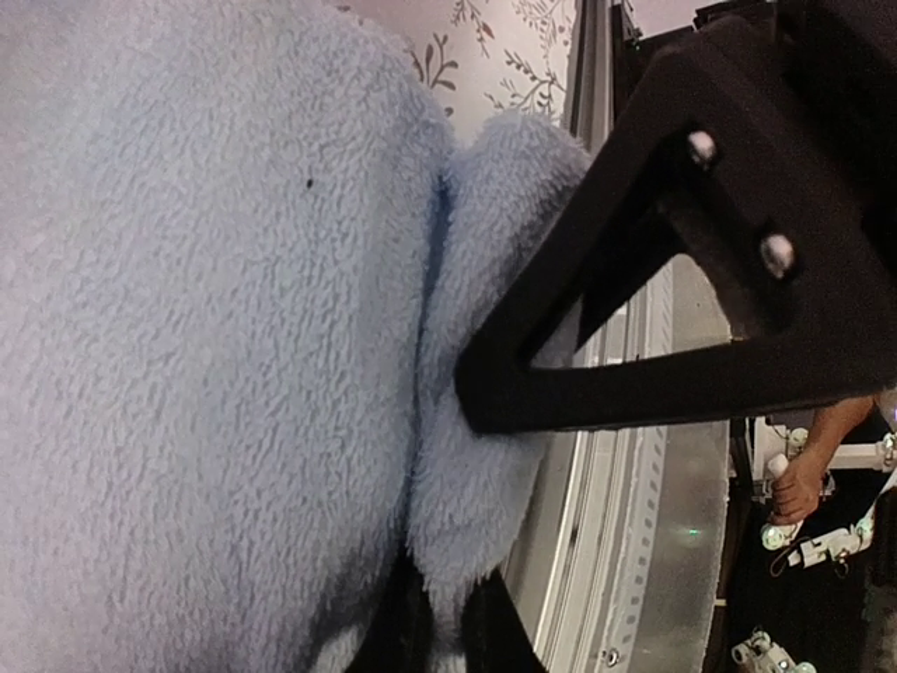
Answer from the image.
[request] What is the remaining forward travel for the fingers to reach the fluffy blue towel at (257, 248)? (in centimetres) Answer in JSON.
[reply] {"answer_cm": 0.9}
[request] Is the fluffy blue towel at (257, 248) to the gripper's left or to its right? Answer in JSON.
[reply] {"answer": "left"}
